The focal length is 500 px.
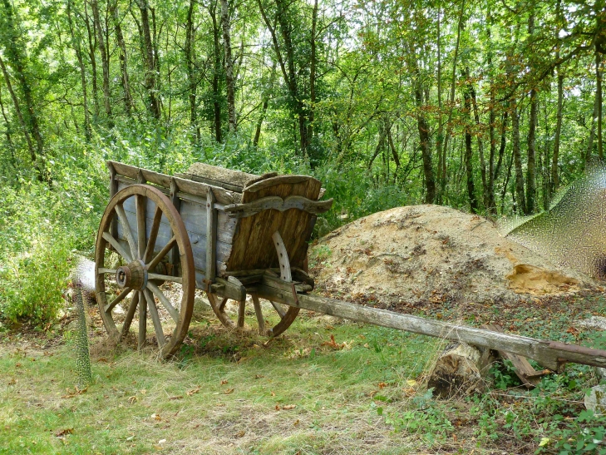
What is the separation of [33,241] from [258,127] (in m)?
13.2

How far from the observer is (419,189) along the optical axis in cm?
1438

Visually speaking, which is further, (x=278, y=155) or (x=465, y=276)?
(x=278, y=155)

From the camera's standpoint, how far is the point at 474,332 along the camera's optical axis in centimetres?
335

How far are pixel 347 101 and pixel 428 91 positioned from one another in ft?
14.5

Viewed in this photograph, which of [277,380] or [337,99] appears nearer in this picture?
[277,380]

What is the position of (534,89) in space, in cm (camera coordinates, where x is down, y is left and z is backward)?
(-203, -340, -738)

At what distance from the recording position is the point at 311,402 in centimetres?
362

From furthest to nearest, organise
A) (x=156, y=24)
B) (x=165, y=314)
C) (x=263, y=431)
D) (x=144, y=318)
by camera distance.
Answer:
(x=156, y=24) > (x=165, y=314) > (x=144, y=318) > (x=263, y=431)

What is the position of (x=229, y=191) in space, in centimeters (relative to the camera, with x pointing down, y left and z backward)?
(-30, 63, -425)

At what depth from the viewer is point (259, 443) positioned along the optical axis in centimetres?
305

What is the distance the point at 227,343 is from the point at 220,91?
37.8 feet

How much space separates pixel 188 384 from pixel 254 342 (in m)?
1.12

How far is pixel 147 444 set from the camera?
315 cm

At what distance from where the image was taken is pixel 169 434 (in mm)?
3284

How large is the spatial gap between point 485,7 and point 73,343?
9682 millimetres

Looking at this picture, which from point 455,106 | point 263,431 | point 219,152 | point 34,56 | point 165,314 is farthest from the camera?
point 34,56

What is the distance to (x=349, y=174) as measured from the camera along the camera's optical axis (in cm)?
963

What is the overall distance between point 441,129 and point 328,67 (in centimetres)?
417

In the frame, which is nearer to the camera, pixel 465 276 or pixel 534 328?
pixel 534 328

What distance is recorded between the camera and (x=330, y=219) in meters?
9.45

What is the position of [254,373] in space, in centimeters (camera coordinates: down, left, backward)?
(127, 42, -438)

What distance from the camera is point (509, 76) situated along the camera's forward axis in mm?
7251
